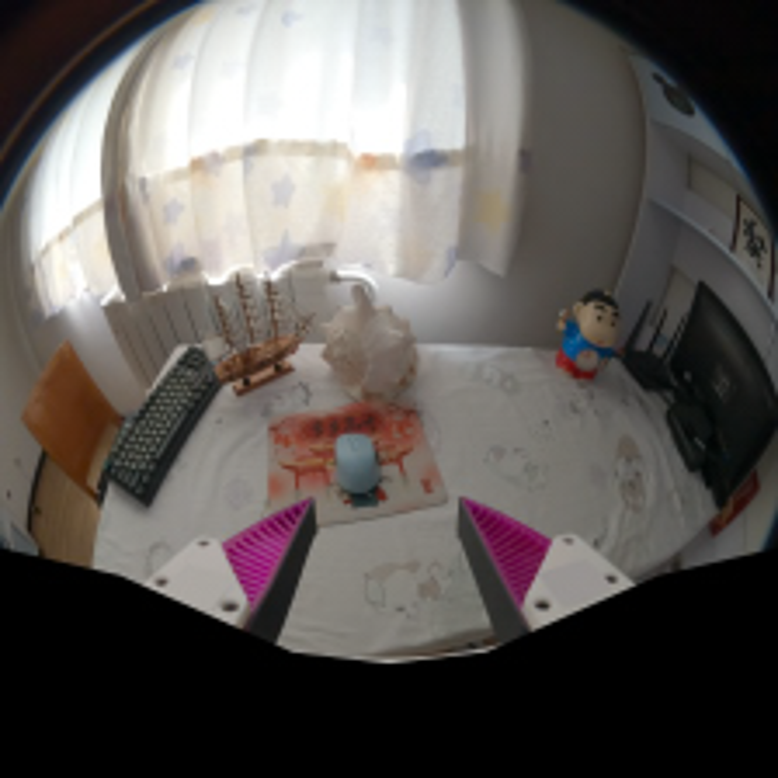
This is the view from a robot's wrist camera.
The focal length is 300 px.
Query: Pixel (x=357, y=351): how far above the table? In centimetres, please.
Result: 8.3
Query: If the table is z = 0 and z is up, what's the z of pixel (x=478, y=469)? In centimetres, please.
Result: 0.0
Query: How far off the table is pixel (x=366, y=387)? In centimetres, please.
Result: 2.7
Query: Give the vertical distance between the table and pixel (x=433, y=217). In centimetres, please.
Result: 26.6
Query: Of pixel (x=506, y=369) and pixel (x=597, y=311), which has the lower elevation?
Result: pixel (x=506, y=369)
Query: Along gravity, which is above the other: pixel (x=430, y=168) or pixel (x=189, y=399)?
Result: pixel (x=430, y=168)
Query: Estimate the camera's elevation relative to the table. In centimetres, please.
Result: 41.4
